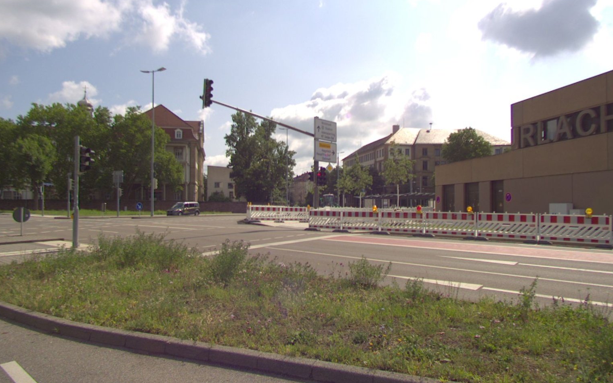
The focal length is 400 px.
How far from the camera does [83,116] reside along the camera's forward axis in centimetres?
6878

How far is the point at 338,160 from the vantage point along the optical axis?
76.8 feet

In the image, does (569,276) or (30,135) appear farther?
(30,135)

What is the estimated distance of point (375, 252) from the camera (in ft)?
37.7

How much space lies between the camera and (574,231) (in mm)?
19335

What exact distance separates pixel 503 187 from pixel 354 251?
63.1ft

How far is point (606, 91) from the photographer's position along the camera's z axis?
19.8 meters

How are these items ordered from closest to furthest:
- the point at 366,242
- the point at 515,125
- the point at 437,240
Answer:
1. the point at 366,242
2. the point at 437,240
3. the point at 515,125

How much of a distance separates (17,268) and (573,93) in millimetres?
24948

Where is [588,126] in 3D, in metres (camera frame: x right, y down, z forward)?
(14.33, -3.23, 20.89)

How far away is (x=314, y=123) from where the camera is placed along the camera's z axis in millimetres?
22072

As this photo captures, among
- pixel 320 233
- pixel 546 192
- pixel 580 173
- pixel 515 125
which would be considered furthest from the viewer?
pixel 515 125

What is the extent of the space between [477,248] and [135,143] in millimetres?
67613

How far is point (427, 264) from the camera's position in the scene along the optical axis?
31.3ft

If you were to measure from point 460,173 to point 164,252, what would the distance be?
90.3 ft

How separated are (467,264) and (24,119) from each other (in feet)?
259

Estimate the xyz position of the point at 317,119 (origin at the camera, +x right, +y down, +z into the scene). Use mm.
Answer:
(617, -3933, 22753)

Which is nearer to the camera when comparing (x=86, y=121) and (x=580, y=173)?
(x=580, y=173)

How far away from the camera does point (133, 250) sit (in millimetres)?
8688

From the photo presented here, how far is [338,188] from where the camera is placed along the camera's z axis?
43721 mm

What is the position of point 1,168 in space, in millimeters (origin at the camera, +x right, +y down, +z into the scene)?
(-51558, -3760, 66672)

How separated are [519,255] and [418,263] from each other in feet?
10.6

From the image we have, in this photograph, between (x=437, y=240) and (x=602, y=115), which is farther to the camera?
(x=602, y=115)
